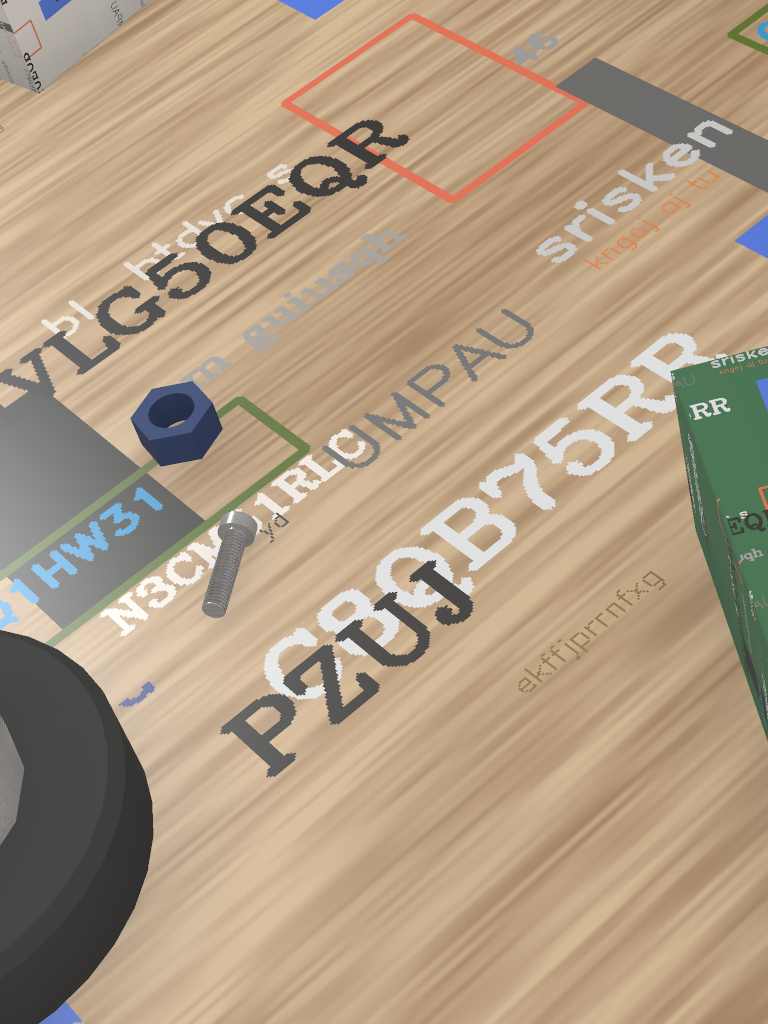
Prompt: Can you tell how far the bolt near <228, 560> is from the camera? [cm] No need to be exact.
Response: 66 cm

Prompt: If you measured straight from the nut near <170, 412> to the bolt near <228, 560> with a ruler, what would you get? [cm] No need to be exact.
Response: 8 cm

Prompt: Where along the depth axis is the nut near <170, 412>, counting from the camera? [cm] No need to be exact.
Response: 72 cm

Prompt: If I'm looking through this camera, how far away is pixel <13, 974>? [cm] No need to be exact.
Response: 55 cm

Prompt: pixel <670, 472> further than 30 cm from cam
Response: yes

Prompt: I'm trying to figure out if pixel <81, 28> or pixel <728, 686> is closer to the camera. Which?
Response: pixel <728, 686>

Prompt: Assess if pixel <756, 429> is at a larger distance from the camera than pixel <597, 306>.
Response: no

